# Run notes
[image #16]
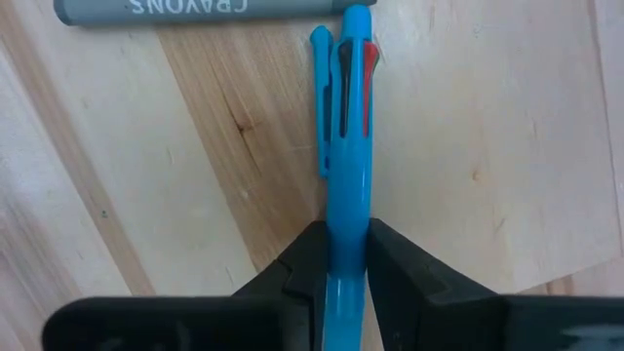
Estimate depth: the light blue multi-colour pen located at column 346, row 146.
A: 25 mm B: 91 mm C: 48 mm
B
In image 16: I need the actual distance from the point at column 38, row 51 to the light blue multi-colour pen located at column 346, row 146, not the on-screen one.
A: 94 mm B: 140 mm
A
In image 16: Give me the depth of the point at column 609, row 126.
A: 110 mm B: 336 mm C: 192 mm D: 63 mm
A
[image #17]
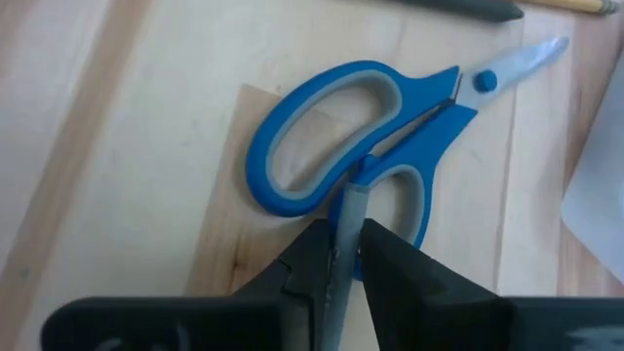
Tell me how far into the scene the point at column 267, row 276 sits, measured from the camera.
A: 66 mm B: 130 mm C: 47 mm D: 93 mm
A
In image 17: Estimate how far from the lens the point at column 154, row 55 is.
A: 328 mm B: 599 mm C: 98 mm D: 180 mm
C
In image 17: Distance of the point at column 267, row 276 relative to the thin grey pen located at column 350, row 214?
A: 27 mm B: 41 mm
B
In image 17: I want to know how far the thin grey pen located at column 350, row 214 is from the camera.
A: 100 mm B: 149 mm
A
